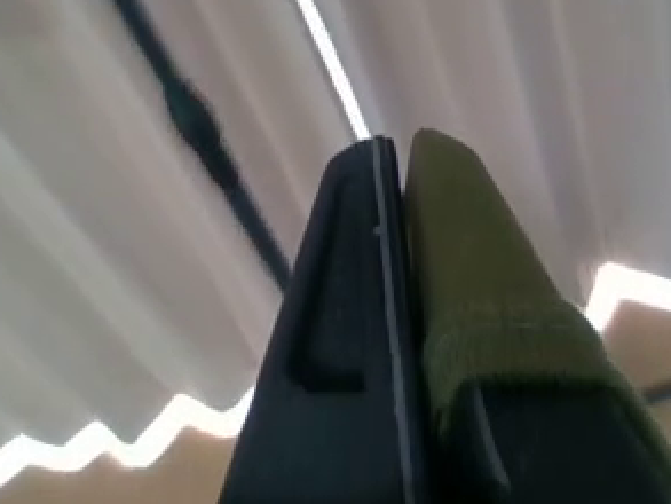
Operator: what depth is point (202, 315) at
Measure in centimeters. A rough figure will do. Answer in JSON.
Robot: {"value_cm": 117}
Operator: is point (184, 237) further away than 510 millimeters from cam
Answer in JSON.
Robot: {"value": true}
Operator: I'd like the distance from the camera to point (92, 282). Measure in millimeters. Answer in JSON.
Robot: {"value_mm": 1098}
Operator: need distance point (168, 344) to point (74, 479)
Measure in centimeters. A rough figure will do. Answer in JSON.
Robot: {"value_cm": 36}
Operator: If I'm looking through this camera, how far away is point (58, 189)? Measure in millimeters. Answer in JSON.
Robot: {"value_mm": 958}
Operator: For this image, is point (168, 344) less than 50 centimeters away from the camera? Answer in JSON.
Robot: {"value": false}
